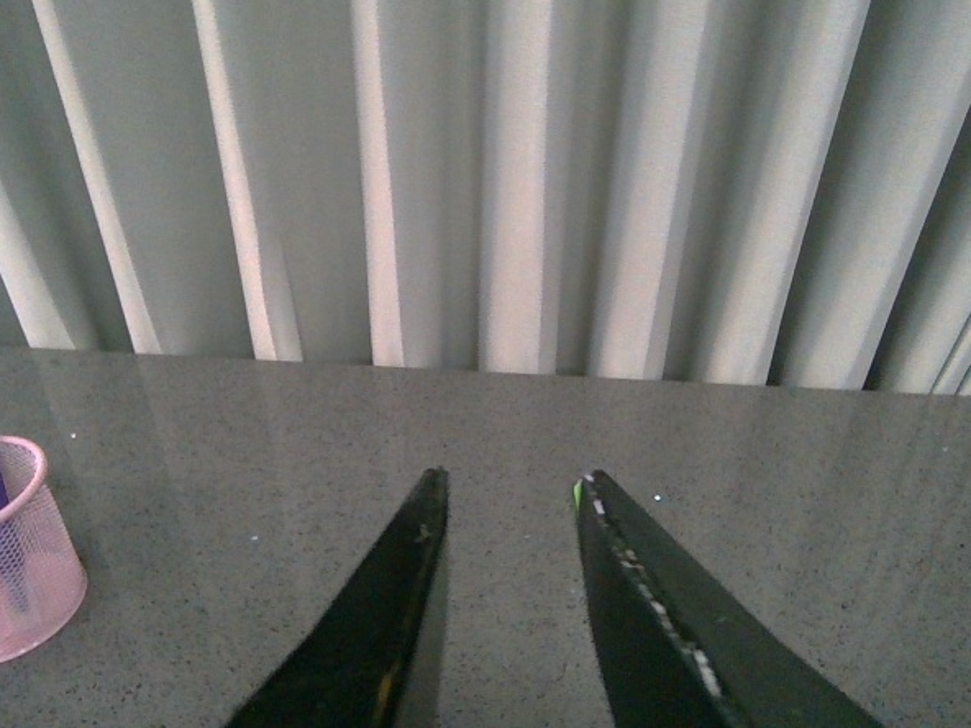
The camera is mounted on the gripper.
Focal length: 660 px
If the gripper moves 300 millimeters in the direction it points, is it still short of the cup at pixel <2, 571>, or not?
No
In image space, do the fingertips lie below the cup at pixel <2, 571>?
No
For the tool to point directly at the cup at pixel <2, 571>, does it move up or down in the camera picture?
down
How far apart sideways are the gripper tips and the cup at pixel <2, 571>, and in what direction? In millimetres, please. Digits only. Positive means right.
-238
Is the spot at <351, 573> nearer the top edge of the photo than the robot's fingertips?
No
